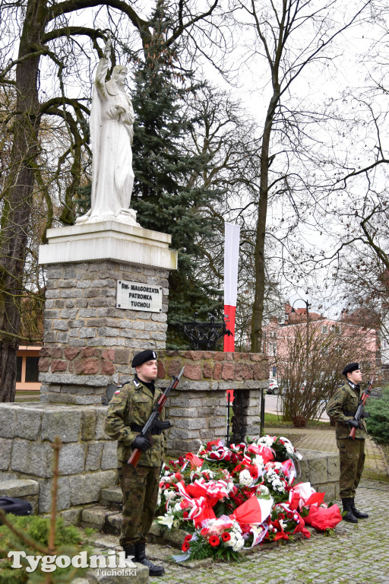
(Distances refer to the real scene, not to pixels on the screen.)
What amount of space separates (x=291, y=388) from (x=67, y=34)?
12885 millimetres

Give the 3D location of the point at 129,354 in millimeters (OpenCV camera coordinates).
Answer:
(-881, 850, 8227)

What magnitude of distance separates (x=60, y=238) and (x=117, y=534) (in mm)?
4357

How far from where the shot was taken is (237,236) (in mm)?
13016

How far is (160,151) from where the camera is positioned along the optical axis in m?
14.6

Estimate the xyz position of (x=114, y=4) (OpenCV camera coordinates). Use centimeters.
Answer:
(-196, -704, 1484)

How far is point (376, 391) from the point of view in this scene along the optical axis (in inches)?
492

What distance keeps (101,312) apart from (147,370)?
318 cm

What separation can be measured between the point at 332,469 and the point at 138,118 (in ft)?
31.5

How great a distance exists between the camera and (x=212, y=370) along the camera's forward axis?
26.7 feet

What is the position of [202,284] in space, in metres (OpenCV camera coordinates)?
(0.20, -0.20, 15.31)

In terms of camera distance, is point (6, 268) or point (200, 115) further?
point (200, 115)

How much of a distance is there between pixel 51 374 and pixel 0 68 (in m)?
6.61

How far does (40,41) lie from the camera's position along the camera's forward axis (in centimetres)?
1356

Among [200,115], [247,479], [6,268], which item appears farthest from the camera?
[200,115]

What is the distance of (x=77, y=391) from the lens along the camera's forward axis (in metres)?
8.12

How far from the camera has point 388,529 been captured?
6883mm

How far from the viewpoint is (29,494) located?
5621mm

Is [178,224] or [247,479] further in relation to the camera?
[178,224]

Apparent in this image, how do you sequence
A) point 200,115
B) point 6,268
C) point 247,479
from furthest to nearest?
1. point 200,115
2. point 6,268
3. point 247,479

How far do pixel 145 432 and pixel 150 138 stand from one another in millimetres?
10674

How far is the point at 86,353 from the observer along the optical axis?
798 centimetres

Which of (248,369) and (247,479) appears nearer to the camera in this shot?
(247,479)
